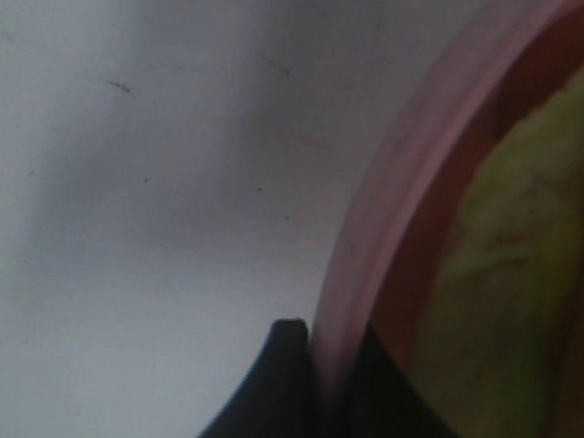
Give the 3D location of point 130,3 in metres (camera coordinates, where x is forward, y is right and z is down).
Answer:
(0.158, -0.041, -0.054)

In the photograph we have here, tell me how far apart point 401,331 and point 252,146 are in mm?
82

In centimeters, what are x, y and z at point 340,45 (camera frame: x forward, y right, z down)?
(17.6, 1.4, -5.0)

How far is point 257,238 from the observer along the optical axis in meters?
0.19

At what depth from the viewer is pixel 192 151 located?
0.17 metres

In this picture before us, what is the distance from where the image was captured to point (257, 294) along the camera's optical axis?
0.639 feet

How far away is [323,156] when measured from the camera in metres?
0.19

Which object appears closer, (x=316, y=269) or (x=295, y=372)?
(x=295, y=372)

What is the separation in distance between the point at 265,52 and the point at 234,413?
0.11 metres

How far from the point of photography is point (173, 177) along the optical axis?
17.6cm

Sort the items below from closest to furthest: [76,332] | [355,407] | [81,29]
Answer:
[355,407], [81,29], [76,332]

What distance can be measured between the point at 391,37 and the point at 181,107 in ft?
0.21

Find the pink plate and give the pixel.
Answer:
(415, 164)

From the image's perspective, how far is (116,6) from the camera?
6.18 inches

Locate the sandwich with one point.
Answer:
(502, 253)

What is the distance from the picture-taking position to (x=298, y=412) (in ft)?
0.29

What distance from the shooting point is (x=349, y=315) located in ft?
0.34

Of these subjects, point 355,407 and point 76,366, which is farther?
point 76,366
